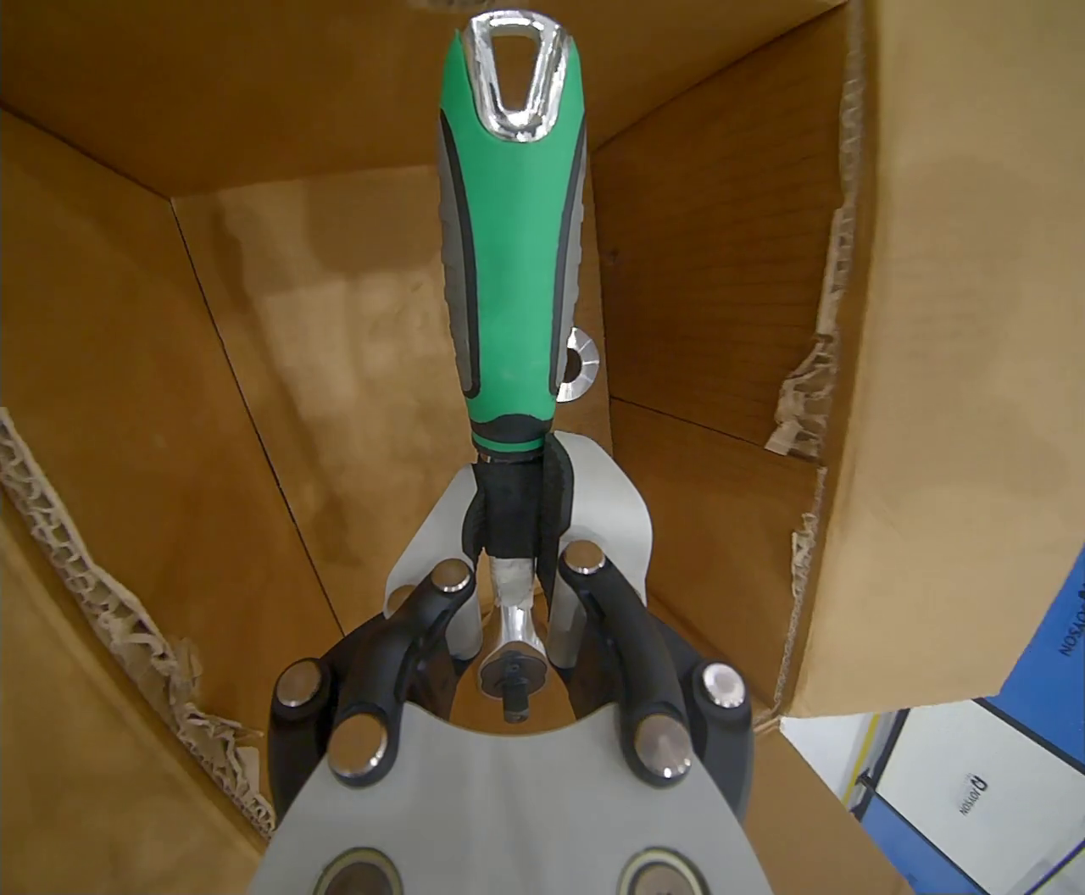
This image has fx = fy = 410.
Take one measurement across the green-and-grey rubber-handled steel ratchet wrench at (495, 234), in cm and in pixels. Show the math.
Physical span ≈ 2.7 cm
Edges: (443, 236), (579, 233)
Span in the image = sqrt((579 - 443)^2 + (236 - 233)^2) = 136 px
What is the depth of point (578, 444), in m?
0.110
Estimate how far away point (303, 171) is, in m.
0.185
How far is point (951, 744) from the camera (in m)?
2.112
